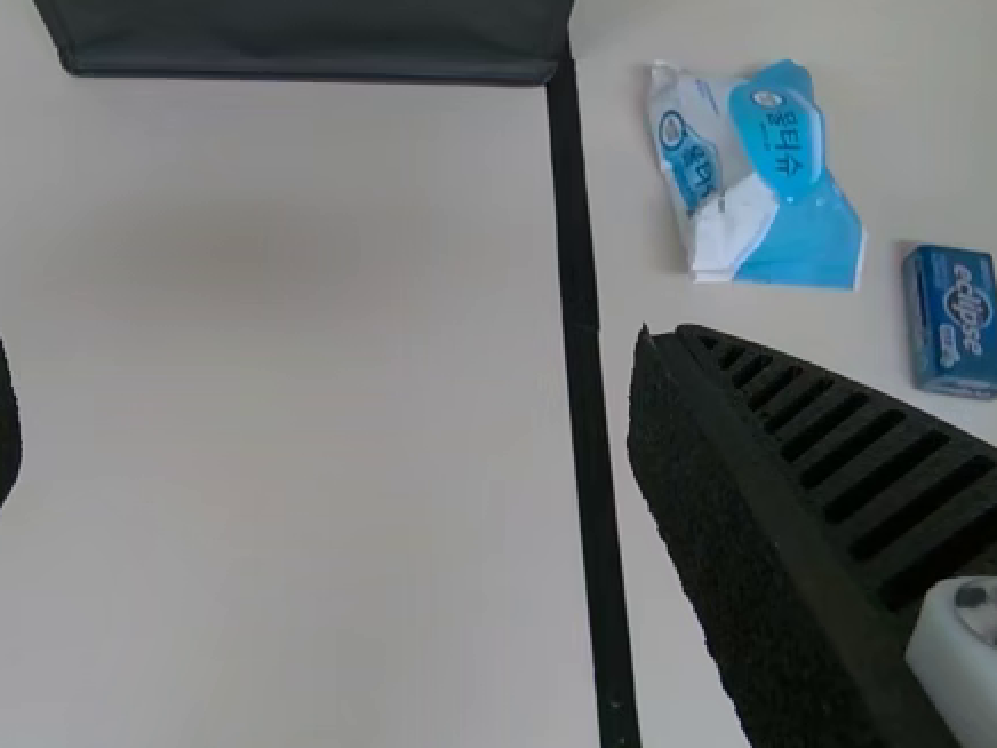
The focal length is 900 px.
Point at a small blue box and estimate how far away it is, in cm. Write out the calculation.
Pixel: (952, 307)
Endpoints: (947, 247), (965, 397)
Size in the image = √((965 - 947)² + (397 - 247)²) = 151 px
True size ≈ 8.1 cm
Distance from the camera = focal length · true size / size in the image = 900 · 8.1 / 151 = 48.3 cm
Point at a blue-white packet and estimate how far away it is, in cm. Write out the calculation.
Pixel: (764, 216)
Endpoints: (672, 198), (824, 156)
Size in the image = √((824 - 672)² + (198 - 156)²) = 158 px
True size ≈ 7.8 cm
Distance from the camera = focal length · true size / size in the image = 900 · 7.8 / 158 = 44.4 cm
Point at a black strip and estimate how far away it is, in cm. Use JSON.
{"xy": [565, 154], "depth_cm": 51.5}
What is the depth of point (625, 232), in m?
0.495
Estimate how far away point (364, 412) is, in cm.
44.8
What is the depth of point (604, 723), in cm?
39.0
